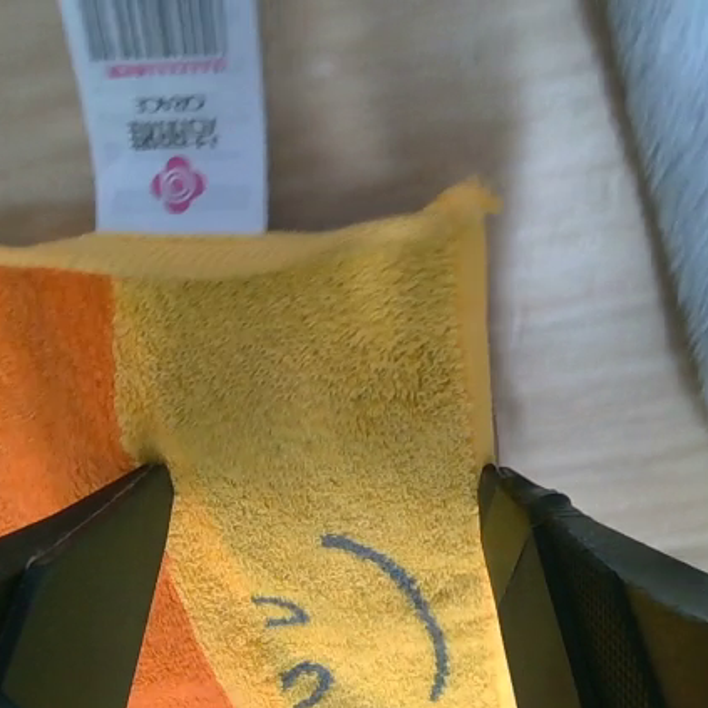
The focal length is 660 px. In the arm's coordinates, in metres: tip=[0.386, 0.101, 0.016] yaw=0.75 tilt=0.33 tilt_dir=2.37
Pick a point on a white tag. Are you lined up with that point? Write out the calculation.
White tag: pixel (168, 67)
Going straight down, the gripper lands at: (320, 480)
Error right in the picture ≈ -0.025 m
Error up in the picture ≈ 0.085 m
Picture right, in the arm's axes = (cos(yaw), sin(yaw)) = (cos(0.75), sin(0.75)) = (0.732, 0.682)
Picture up, in the arm's axes = (-sin(yaw), cos(yaw)) = (-0.682, 0.732)
Move = error right × picture right + error up × picture up = -0.025 × (0.732, 0.682) + 0.085 × (-0.682, 0.732) = (-0.076, 0.045) m
Goal = tip + move = (0.386, 0.101) + (-0.076, 0.045) = (0.310, 0.146) m
Distance to move = √((-0.076)² + 0.045²) = 0.088 m
Lined up (within 0.02 m)? 0.088 ≥ 0.02, so no
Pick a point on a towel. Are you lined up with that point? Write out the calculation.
Towel: pixel (302, 375)
Going straight down, the gripper lands at: (320, 480)
Error right in the picture ≈ -0.004 m
Error up in the picture ≈ 0.028 m
Picture right, in the arm's axes = (cos(yaw), sin(yaw)) = (cos(0.75), sin(0.75)) = (0.732, 0.682)
Picture up, in the arm's axes = (-sin(yaw), cos(yaw)) = (-0.682, 0.732)
Move = error right × picture right + error up × picture up = -0.004 × (0.732, 0.682) + 0.028 × (-0.682, 0.732) = (-0.022, 0.018) m
Goal = tip + move = (0.386, 0.101) + (-0.022, 0.018) = (0.364, 0.119) m
Distance to move = √((-0.022)² + 0.018²) = 0.028 m
Lined up (within 0.02 m)? 0.028 ≥ 0.02, so no
